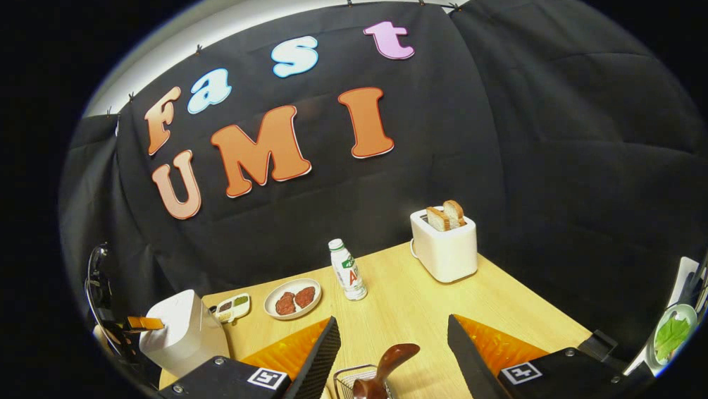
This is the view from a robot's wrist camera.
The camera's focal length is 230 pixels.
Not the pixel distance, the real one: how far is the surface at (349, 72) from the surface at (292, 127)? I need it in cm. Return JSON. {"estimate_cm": 30.6}
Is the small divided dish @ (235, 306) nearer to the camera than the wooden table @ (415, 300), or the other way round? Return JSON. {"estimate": "wooden table"}
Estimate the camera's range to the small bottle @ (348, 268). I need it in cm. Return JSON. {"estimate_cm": 53.7}
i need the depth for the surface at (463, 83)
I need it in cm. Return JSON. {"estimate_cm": 74.8}
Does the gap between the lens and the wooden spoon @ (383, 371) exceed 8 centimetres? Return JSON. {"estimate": true}
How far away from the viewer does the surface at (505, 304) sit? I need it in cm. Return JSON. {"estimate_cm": 34.8}
